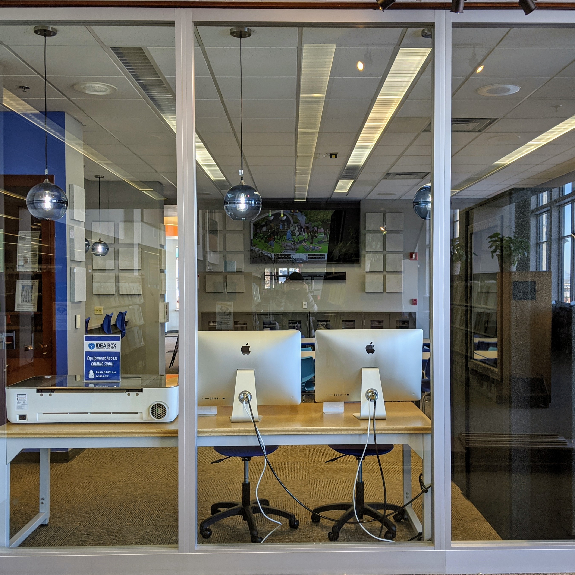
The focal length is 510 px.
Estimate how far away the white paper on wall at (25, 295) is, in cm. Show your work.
Edge pixels: (26, 279), (26, 311)
Real size ≈ 17.2 cm
Apparent size = 311 − 279 = 32 px
Depth = focal length × real size ÷ apparent size = 510 × 17.2 ÷ 32 = 274.1 cm
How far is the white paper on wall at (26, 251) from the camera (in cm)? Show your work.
Edge pixels: (28, 230), (27, 271)
Real size ≈ 22.3 cm
Apparent size = √((28 − 27)² + (271 − 230)²) = 41 px
Depth = focal length × real size ÷ apparent size = 510 × 22.3 ÷ 41 = 277.4 cm
